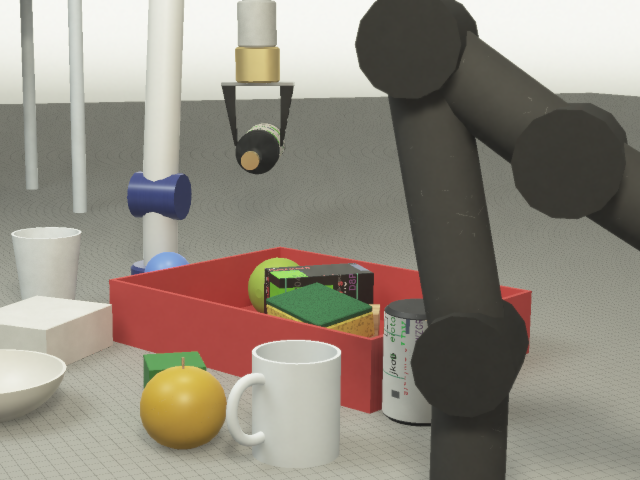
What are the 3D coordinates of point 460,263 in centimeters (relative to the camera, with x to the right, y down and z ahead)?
(9.4, 1.6, 78.1)

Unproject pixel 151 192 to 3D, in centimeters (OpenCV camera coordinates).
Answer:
(-23.7, -6.7, 163.6)

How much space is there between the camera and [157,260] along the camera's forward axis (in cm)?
158.9

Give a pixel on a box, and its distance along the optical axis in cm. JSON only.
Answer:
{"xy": [57, 327], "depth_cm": 127.1}

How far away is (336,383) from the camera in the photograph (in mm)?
1010

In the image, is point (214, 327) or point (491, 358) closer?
point (491, 358)

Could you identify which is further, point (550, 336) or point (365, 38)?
point (550, 336)

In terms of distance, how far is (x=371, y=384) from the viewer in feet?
3.742

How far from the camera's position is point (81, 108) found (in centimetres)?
232.5

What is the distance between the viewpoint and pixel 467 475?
2.638 feet

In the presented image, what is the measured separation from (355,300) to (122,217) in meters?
1.139

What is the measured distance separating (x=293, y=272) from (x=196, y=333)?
0.550ft

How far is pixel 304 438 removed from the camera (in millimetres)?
997

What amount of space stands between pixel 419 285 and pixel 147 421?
0.524m

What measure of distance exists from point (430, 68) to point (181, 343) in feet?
2.134

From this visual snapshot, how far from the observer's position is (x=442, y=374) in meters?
0.785

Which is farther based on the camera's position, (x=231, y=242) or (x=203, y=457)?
(x=231, y=242)

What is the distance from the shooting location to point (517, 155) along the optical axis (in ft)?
2.435

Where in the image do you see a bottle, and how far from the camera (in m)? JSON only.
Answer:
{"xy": [260, 148], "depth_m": 1.988}
